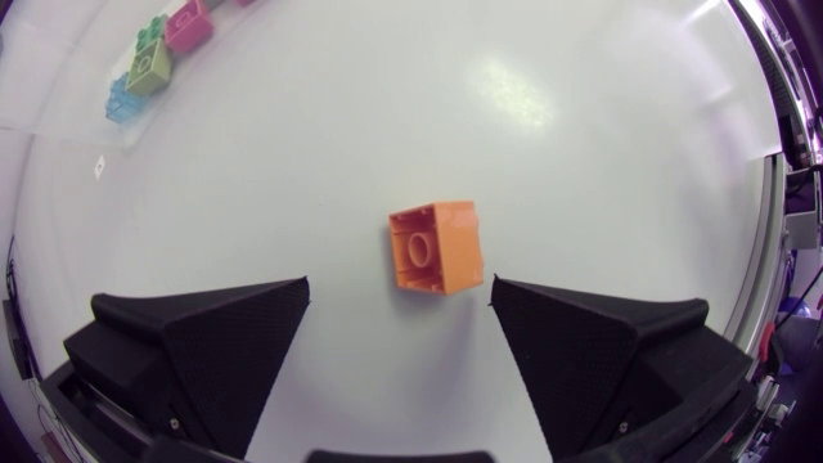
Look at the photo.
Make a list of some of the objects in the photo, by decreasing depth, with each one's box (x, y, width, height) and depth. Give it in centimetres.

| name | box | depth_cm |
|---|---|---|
| pink toy block | [165, 0, 48, 54] | 12.2 |
| orange toy block | [388, 201, 96, 94] | 10.2 |

